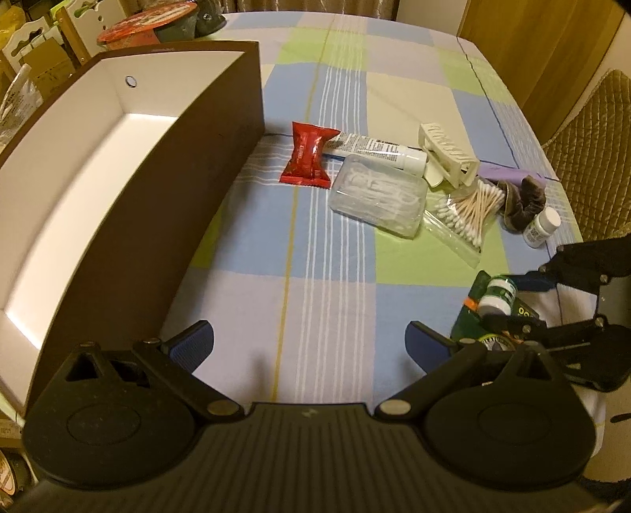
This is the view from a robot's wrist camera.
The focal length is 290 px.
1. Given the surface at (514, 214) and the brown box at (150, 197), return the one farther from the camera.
That would be the surface at (514, 214).
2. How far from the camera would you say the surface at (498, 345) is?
Somewhere near 7.7 inches.
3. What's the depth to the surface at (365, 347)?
The surface at (365, 347) sits about 8.7 inches away.
